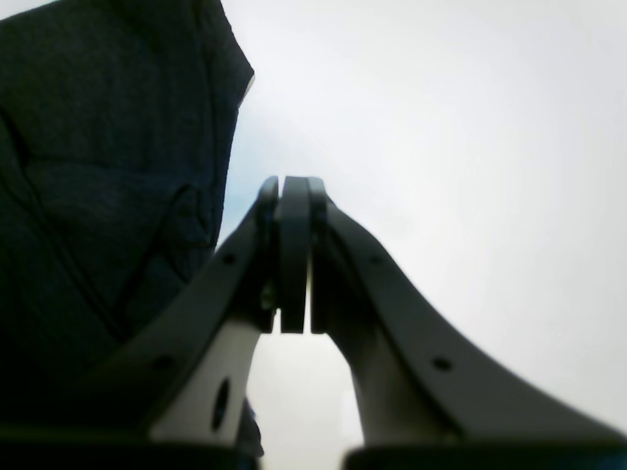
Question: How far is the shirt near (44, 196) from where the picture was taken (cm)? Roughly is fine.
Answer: Around 17 centimeters

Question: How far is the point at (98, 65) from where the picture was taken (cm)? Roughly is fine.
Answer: Around 16 centimeters

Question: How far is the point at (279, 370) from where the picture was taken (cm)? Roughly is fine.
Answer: Around 20 centimeters

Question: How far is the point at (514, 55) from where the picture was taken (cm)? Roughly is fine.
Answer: Around 20 centimeters

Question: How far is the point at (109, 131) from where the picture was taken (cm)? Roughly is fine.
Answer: Around 17 centimeters

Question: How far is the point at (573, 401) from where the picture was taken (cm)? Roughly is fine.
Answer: Around 24 centimeters

